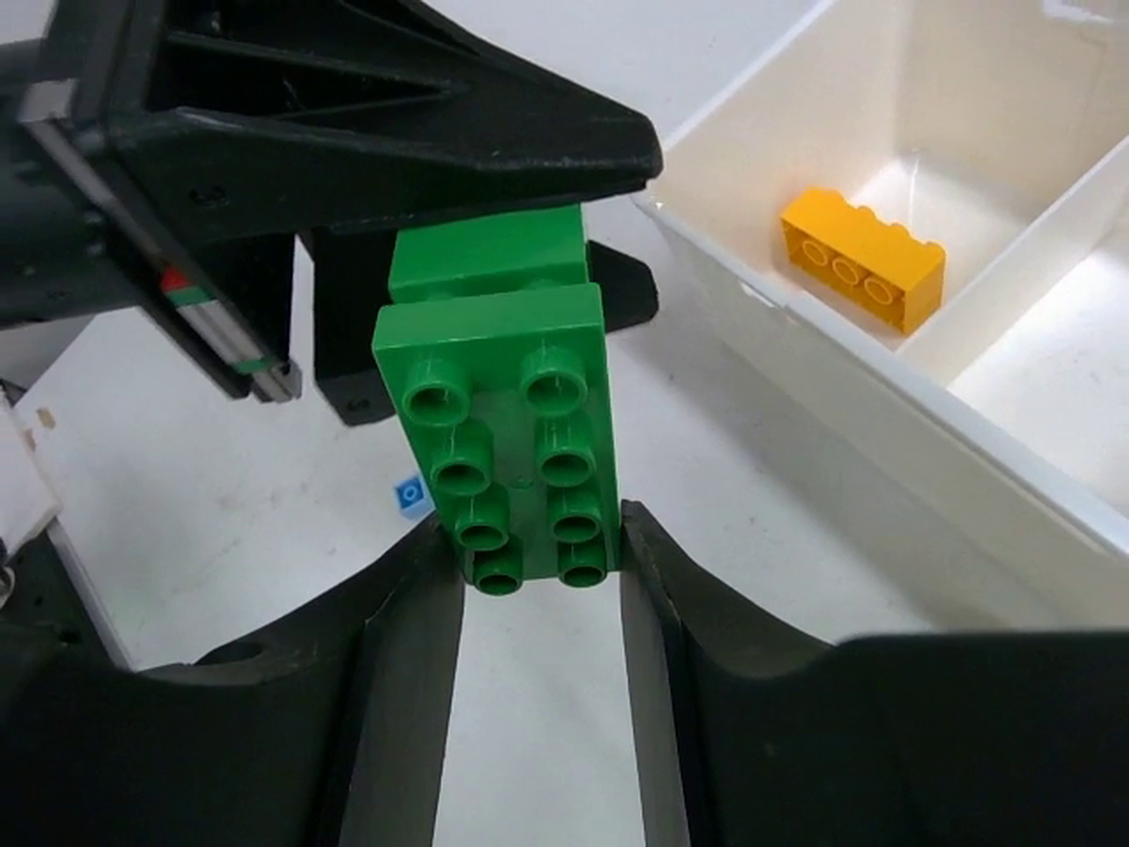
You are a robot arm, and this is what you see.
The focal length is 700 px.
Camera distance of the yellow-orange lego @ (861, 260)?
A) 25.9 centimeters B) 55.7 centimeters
A
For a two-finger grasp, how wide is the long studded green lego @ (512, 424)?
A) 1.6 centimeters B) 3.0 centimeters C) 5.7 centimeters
B
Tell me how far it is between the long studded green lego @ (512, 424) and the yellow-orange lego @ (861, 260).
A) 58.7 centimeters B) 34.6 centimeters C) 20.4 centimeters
C
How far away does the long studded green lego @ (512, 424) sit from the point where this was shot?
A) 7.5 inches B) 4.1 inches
B
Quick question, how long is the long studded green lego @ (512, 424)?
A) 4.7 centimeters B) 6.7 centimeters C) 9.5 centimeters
B
